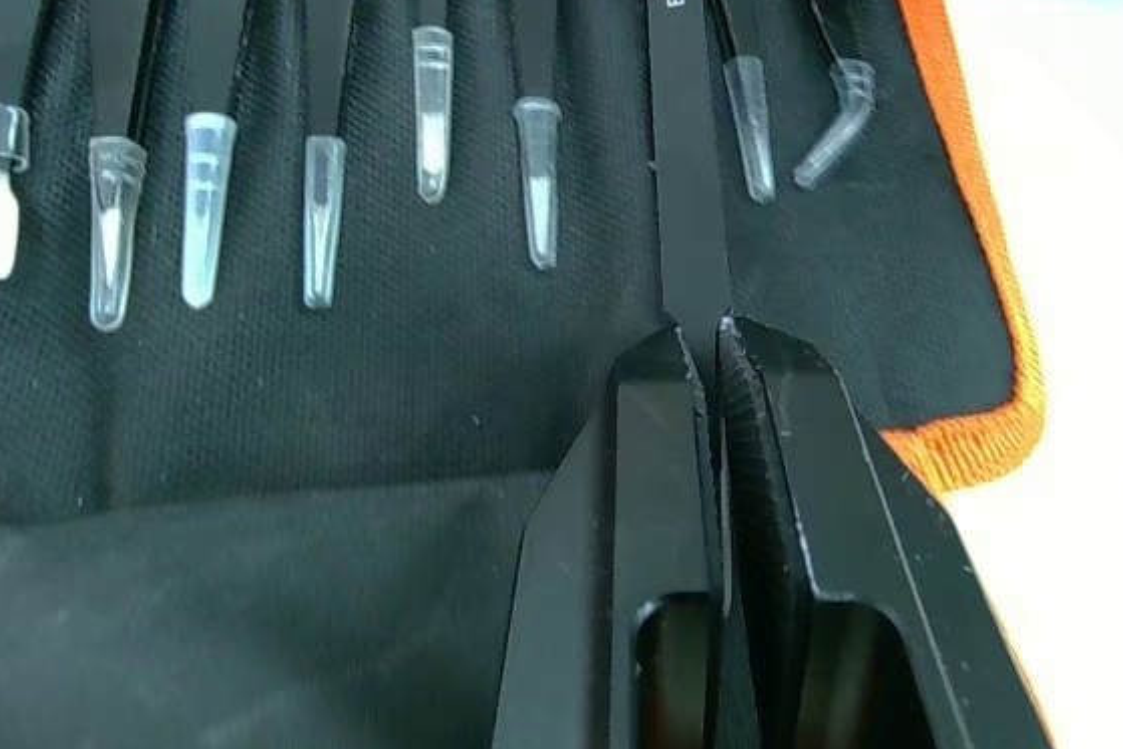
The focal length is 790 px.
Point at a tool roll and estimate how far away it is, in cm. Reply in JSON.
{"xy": [264, 498], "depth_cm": 9.4}
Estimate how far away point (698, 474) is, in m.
0.066
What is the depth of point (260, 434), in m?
0.096
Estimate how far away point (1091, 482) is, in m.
0.118
